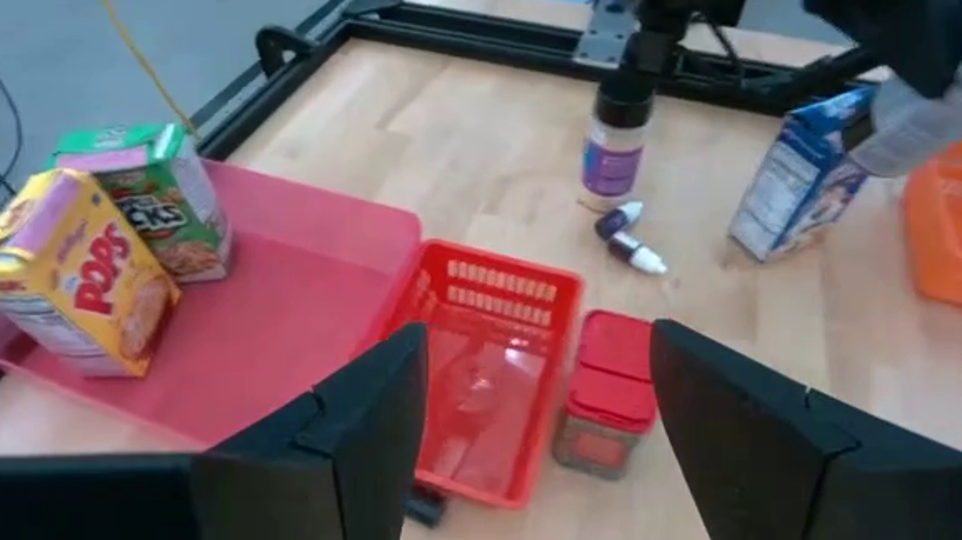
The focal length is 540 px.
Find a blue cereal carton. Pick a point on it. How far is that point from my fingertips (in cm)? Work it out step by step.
Where the fingertips would meet: at (535, 339), depth ≈ 11.0 cm
Blue cereal carton: at (809, 180), depth ≈ 36.2 cm
Ahead = object depth − fingertip depth = 36.2 − 11.0 = 25.2 cm
Right of the fingertips ≈ 20.9 cm
Down from the fingertips ≈ -6.3 cm
Distance = √(ahead² + right² + down²) = √(25.2² + 20.9² + (-6.3)²) = 33.3 cm
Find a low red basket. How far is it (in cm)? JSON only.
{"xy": [494, 304], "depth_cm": 38.6}
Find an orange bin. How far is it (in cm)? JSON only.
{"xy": [961, 187], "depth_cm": 45.8}
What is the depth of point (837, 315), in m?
0.401
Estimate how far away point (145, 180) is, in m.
0.341
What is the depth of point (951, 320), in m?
0.397
